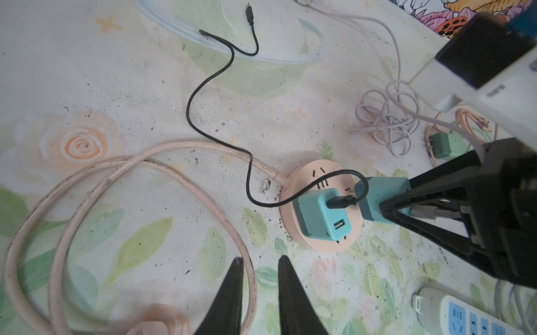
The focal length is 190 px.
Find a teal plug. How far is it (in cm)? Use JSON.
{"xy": [325, 224], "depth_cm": 16.3}
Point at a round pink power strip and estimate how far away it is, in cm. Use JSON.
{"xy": [310, 171], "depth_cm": 21.9}
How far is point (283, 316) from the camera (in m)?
0.079
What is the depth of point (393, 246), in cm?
27.4
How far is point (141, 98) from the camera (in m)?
0.204
